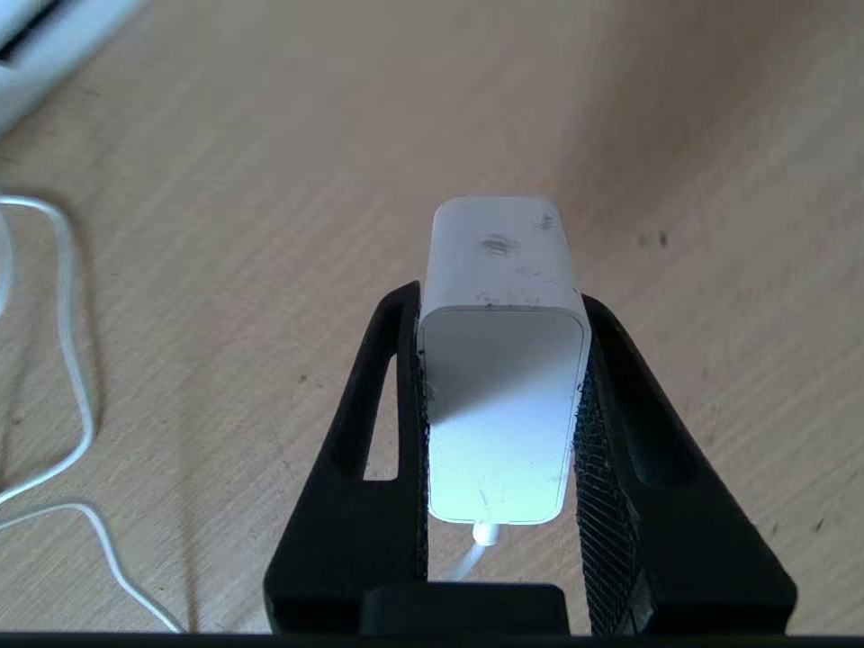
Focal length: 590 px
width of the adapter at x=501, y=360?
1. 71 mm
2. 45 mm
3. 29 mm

3.

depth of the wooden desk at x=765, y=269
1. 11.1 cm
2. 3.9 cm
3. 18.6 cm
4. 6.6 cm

3.

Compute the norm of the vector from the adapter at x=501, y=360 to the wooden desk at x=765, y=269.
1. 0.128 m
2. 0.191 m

1.

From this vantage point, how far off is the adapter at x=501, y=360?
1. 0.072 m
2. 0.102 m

2.

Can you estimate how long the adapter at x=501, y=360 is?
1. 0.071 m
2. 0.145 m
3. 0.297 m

1.

